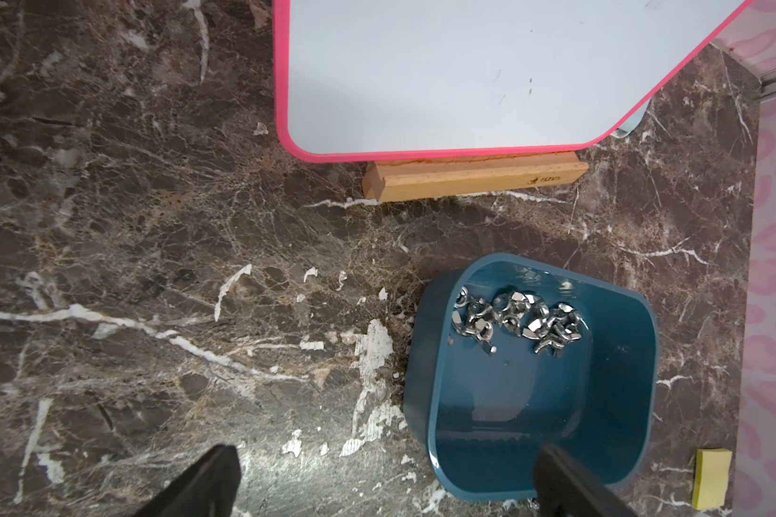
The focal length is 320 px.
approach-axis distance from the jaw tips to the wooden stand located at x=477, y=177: 169 mm.
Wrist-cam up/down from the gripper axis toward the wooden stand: Up.
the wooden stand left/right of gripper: Right.
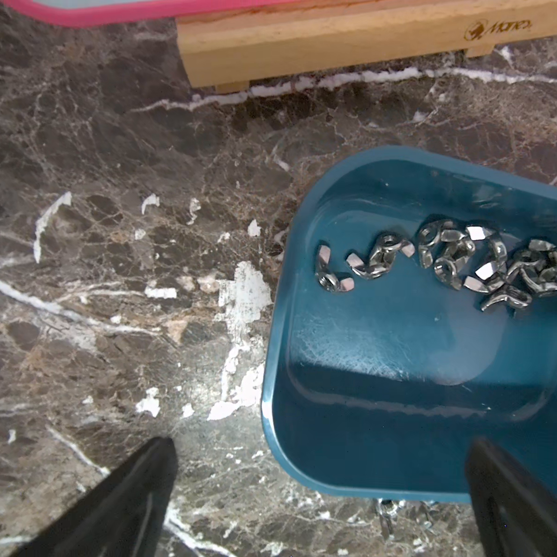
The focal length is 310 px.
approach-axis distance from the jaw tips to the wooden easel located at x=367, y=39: 103 mm.
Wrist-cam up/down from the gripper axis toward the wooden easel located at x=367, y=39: Up.
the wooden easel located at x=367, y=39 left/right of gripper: Right.
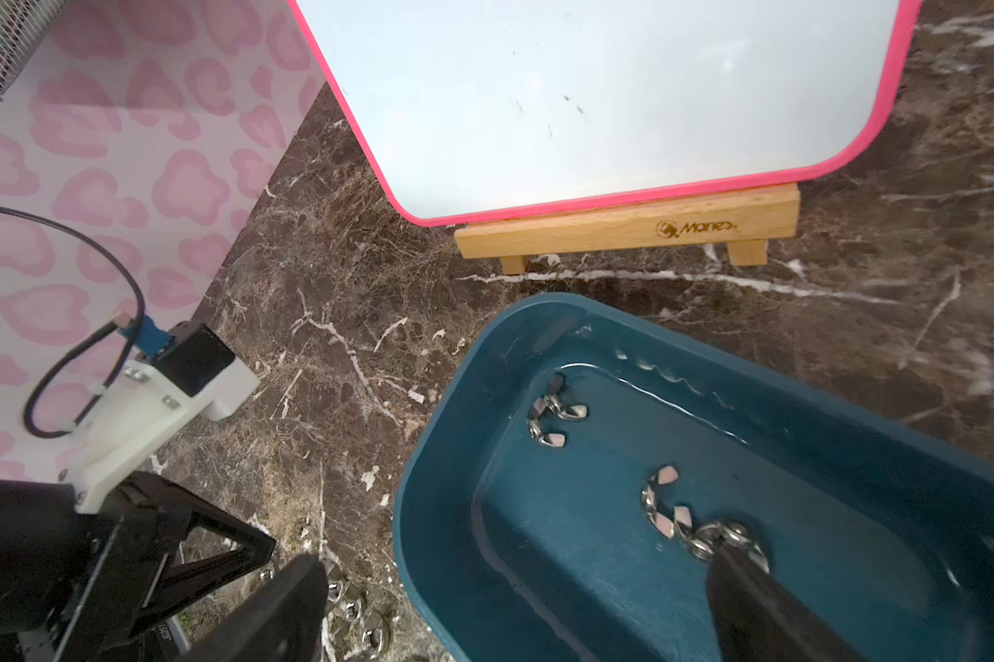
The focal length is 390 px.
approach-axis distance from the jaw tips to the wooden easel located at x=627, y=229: 157 mm.
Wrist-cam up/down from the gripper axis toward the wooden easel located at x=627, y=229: Up.
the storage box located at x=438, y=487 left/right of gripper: Left.
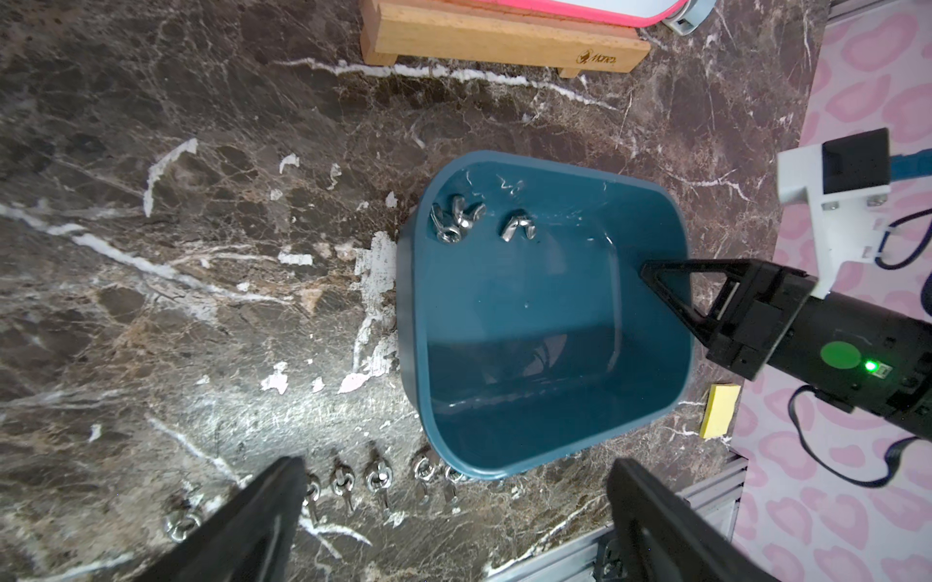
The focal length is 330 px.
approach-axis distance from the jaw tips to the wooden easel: 149 mm.
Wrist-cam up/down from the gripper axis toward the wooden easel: Up.
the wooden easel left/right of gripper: Right.
